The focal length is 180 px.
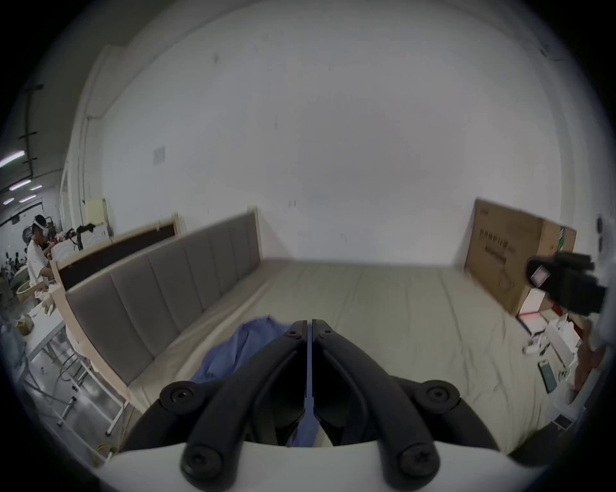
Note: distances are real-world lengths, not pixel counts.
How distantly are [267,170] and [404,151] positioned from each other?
0.871 m

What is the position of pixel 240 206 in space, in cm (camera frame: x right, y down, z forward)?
(-49.4, -29.8, 125.2)

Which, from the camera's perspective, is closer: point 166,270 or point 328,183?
point 166,270

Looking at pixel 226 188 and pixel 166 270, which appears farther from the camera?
pixel 226 188

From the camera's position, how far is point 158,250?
1.603ft

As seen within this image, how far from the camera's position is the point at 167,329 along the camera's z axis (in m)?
0.483

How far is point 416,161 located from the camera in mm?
883

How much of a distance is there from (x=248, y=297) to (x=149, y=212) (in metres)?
1.806

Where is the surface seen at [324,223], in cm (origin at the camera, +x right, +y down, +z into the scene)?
(10.3, -15.0, 115.2)

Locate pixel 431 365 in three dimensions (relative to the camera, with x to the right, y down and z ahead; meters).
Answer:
(0.374, 0.362, 0.396)

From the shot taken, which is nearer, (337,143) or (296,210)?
(337,143)

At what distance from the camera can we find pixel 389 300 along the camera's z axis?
0.734m

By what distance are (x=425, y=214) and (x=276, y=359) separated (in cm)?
119.9

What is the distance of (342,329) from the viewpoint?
0.602 metres

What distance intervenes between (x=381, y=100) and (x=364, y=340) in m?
1.247

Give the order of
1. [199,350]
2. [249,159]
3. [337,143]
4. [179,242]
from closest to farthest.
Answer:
[199,350] → [179,242] → [337,143] → [249,159]

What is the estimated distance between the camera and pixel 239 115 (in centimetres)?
102.0

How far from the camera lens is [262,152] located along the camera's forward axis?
1084 millimetres

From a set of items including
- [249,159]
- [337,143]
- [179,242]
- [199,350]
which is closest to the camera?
[199,350]

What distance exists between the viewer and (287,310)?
721mm

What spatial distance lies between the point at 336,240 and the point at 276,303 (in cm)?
59.1

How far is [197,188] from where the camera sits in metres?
1.286

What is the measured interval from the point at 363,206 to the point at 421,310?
67.6 centimetres
